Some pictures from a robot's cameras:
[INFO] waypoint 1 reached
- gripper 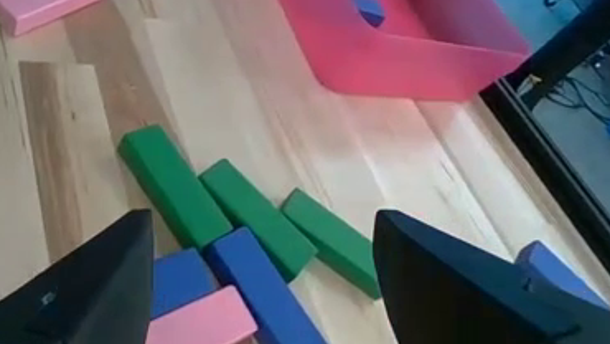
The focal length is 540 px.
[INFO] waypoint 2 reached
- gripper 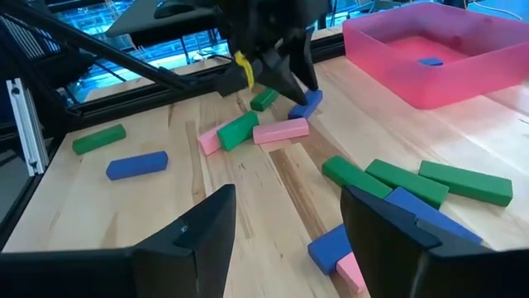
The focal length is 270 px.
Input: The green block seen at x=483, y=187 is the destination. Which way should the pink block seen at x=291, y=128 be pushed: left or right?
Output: Right.
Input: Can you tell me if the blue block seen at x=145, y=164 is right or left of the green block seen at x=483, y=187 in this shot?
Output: Left.
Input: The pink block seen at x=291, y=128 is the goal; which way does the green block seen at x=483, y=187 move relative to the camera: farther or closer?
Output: Farther.
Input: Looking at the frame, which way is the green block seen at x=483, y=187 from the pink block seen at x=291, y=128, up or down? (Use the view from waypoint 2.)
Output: Down.
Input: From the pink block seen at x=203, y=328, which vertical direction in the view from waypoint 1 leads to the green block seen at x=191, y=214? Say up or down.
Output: Up.
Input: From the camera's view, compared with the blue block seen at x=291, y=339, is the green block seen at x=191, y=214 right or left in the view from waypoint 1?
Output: Left.
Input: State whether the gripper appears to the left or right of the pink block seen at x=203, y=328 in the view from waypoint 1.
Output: Right.
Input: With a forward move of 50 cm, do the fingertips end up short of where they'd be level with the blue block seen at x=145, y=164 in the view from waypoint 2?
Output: No.
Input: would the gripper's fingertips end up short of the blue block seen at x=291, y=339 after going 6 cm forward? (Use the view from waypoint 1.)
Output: Yes.
